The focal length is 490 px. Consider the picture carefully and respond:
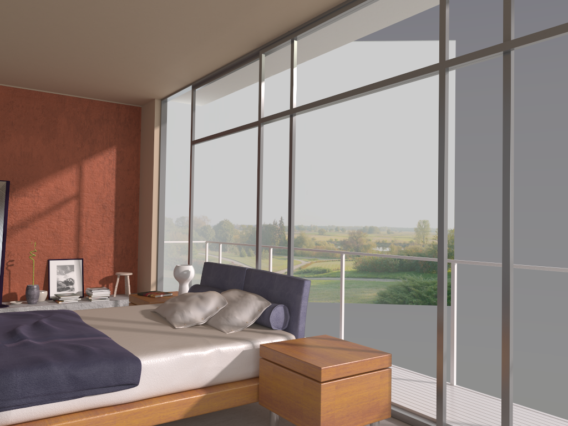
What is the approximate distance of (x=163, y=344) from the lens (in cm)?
314

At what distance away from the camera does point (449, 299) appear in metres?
23.3

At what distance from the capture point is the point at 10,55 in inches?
213

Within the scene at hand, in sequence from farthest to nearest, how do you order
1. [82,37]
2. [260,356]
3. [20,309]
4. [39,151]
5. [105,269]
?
[105,269]
[39,151]
[20,309]
[82,37]
[260,356]

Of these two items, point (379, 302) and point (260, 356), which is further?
point (379, 302)

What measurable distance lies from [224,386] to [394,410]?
1226 mm

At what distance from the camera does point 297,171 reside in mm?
23969

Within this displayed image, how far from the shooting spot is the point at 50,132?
6.87 metres

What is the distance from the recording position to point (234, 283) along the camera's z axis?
4453mm

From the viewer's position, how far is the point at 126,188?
748cm

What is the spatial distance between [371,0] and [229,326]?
2.70 m

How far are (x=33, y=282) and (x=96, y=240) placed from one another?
3.54ft

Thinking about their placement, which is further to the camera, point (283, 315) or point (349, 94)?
point (349, 94)

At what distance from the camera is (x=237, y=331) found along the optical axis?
138 inches

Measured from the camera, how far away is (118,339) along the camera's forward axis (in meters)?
3.25

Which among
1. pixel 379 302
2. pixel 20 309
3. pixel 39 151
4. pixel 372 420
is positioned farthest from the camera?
pixel 379 302

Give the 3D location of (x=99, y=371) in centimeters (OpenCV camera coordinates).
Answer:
(-100, 86, 267)

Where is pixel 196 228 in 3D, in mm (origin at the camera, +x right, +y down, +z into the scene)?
(-4336, 752, 24260)

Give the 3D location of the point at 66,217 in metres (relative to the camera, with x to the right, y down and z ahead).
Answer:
(-3.08, 0.06, 6.98)

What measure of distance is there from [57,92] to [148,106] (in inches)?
48.9

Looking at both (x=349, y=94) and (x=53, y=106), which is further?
(x=53, y=106)

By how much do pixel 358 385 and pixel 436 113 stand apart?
22573mm

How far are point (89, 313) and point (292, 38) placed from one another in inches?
120
